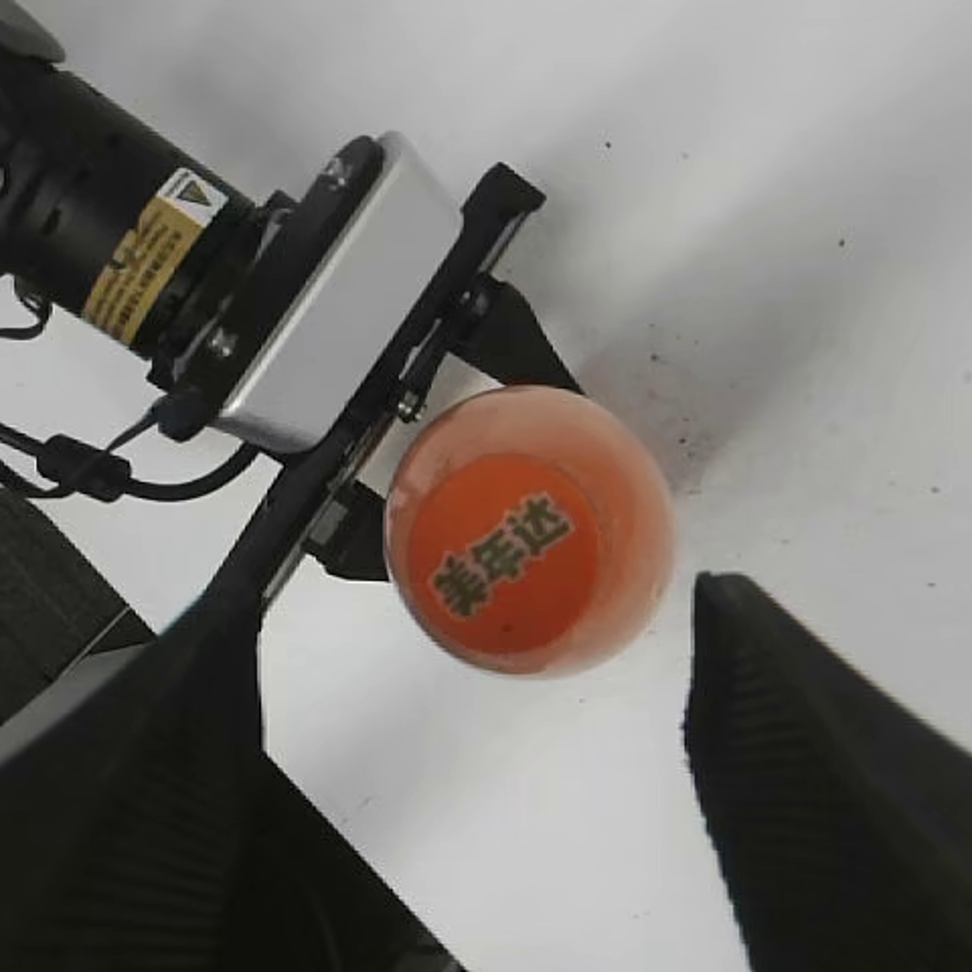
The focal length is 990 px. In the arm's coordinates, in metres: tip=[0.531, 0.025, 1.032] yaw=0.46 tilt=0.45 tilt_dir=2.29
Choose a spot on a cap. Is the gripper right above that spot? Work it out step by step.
Cap: pixel (503, 565)
Spot straight below the gripper: (494, 621)
Offset right in the picture ≈ 0.001 m
Offset up in the picture ≈ 0.009 m
Picture right, in the arm's axes = (cos(yaw), sin(yaw)) = (cos(0.46), sin(0.46)) = (0.896, 0.444)
Picture up, in the arm's axes = (-sin(yaw), cos(yaw)) = (-0.444, 0.896)
Move = offset right * picture right + offset up * picture up = 0.001 * (0.896, 0.444) + 0.009 * (-0.444, 0.896) = (-0.003, 0.009) m
Target = tip + move = (0.531, 0.025) + (-0.003, 0.009) = (0.528, 0.034) m
Distance to move = sqrt((-0.003)^2 + 0.009^2) = 0.009 m
Lined up (within 0.02 m)? 0.009 < 0.02, so yes
